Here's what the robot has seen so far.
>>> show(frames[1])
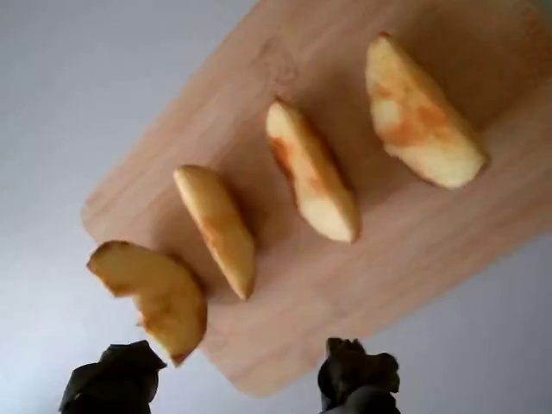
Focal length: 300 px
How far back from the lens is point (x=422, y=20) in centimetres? approximately 14.9 centimeters
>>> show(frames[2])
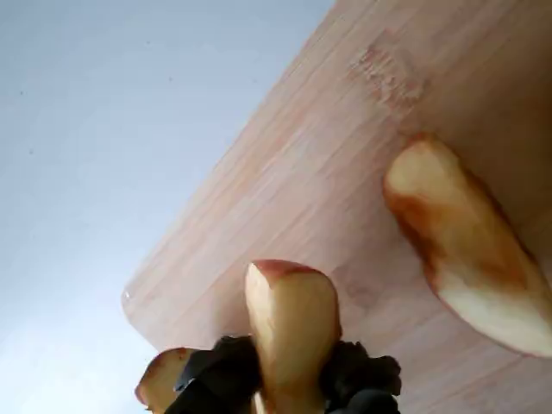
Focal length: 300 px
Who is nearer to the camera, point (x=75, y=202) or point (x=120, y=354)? point (x=75, y=202)
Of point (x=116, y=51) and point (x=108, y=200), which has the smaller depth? point (x=116, y=51)
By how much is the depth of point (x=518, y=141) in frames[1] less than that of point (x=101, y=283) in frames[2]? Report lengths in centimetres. 4.6 centimeters
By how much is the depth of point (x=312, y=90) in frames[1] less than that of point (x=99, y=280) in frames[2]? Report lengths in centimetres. 3.1 centimeters
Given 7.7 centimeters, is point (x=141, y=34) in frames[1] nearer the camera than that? nope
